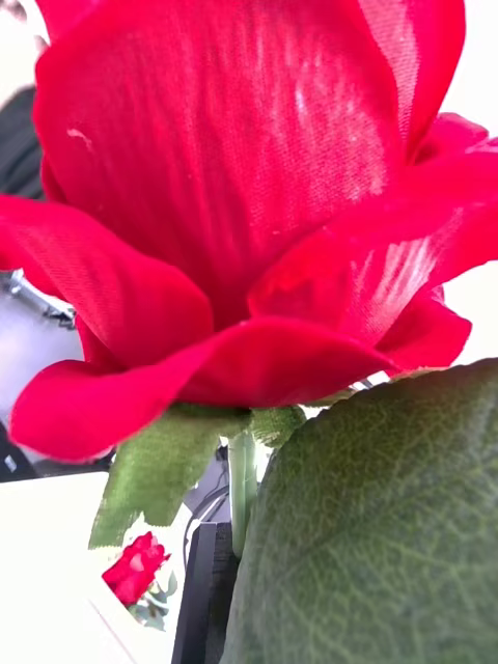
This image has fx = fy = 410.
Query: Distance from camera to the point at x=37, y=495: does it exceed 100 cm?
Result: no
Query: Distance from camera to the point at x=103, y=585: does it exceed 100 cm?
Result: no
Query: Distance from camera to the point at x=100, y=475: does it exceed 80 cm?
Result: yes
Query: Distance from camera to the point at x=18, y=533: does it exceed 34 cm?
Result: yes
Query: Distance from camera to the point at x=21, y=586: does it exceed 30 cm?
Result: yes
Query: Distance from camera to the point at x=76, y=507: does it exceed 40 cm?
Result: yes
